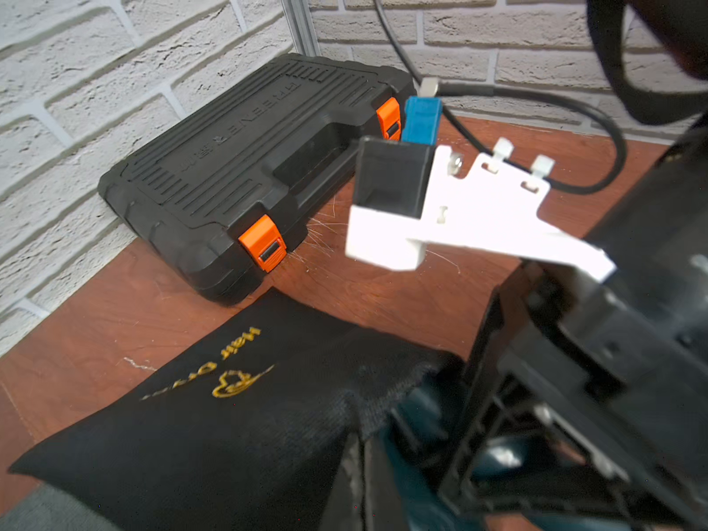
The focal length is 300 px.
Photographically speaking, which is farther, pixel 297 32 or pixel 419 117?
pixel 297 32

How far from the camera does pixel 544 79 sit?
0.430 m

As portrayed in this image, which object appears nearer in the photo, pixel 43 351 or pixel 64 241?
pixel 43 351

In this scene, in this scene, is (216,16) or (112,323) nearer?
(112,323)

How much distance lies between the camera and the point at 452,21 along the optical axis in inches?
17.65

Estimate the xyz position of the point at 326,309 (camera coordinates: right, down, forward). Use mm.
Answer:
(-27, 43, 308)

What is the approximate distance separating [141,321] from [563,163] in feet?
1.757

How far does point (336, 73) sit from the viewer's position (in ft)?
1.475

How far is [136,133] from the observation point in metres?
0.450

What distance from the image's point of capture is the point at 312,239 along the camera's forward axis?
37.1 cm

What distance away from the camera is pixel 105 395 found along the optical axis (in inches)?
12.26

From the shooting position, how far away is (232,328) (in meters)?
0.294

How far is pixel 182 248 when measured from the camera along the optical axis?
0.292 meters

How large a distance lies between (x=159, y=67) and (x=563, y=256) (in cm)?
55.7

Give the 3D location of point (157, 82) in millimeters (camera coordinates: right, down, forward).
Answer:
(-282, -246, 450)

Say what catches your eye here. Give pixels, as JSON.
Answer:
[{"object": "black bag", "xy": [233, 436]}]

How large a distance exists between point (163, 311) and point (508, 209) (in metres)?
0.382

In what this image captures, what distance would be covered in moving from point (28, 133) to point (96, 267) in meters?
0.170
